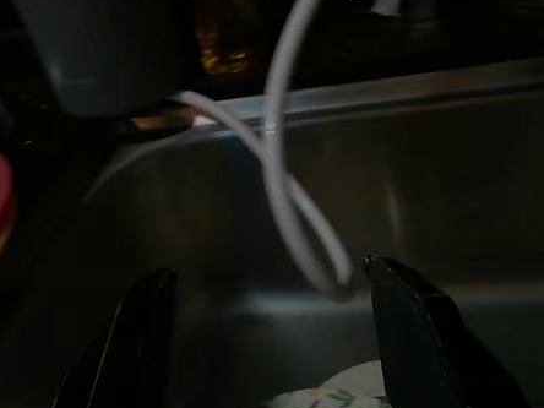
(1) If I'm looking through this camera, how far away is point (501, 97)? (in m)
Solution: Approximately 0.34 metres.
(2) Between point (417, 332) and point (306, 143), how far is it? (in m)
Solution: Approximately 0.29 metres.
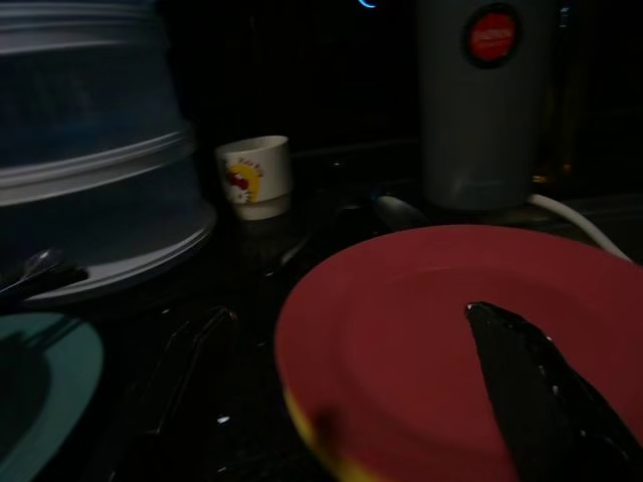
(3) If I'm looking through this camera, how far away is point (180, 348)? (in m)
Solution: Approximately 0.08 metres.
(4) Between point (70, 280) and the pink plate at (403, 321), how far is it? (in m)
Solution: Approximately 0.22 metres.
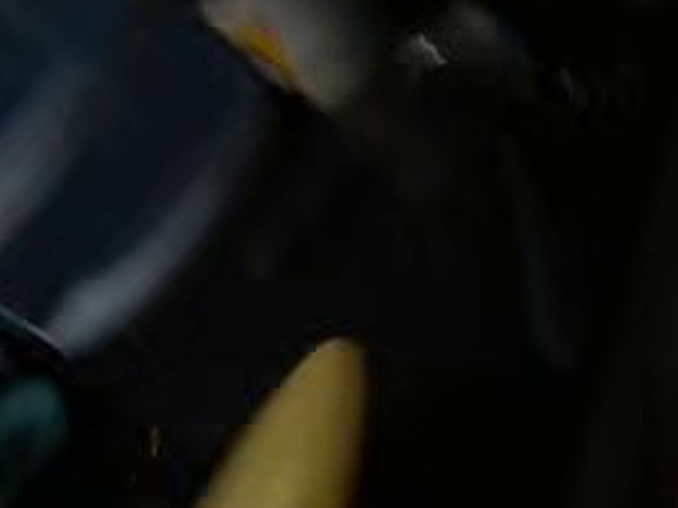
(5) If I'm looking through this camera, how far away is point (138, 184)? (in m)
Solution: Approximately 0.55 metres.
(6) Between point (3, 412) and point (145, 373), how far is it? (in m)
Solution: Approximately 0.09 metres.
